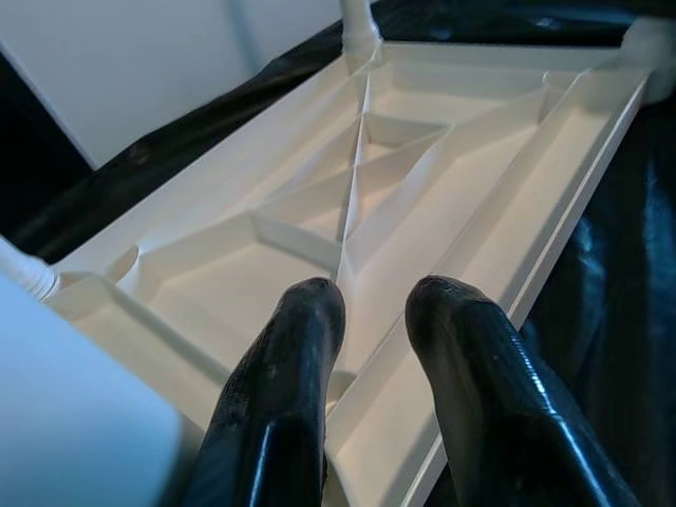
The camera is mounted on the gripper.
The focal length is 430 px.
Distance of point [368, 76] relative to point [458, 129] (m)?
Roughly 0.176 m
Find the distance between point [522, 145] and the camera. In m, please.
Roughly 0.269 m
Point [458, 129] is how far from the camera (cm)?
Roughly 28.1 cm
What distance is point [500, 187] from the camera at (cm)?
Roughly 23.5 cm
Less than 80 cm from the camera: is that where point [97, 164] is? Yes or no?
Yes
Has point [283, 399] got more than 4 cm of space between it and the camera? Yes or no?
Yes
